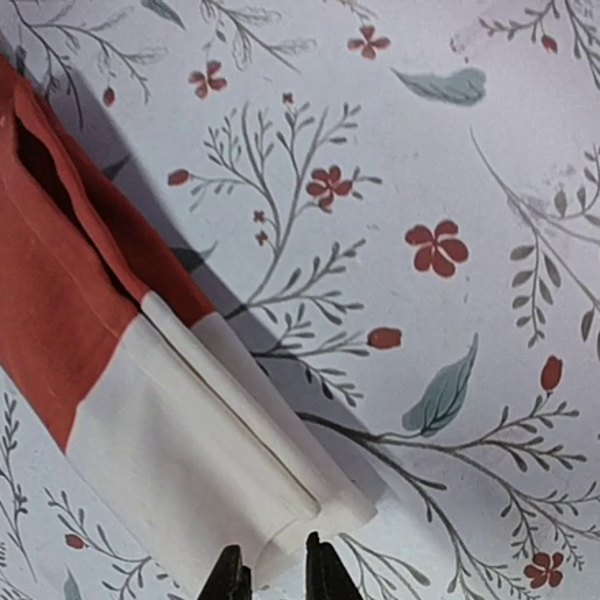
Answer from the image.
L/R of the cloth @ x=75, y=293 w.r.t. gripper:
left
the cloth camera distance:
13.8 cm
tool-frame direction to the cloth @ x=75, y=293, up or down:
up
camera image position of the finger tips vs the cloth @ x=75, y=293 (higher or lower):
lower
